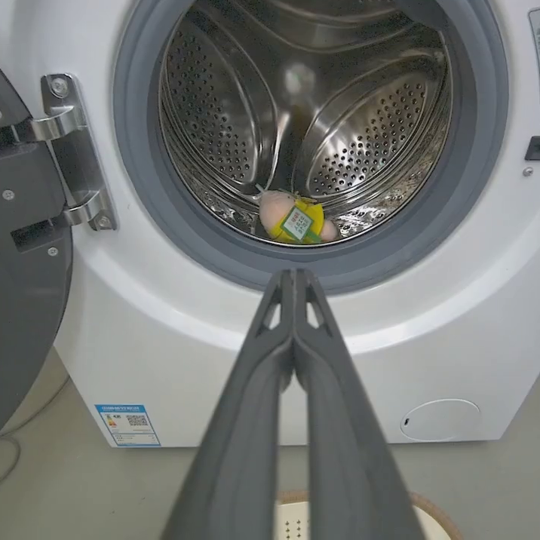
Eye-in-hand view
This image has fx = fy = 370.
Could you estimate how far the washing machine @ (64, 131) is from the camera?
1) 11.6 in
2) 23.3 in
1) 11.6 in
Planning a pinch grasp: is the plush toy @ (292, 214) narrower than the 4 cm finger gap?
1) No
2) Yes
1) No
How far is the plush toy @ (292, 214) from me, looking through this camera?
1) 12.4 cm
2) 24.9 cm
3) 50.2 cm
3) 50.2 cm
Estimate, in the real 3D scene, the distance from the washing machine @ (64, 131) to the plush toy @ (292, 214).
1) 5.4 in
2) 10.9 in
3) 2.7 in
2) 10.9 in
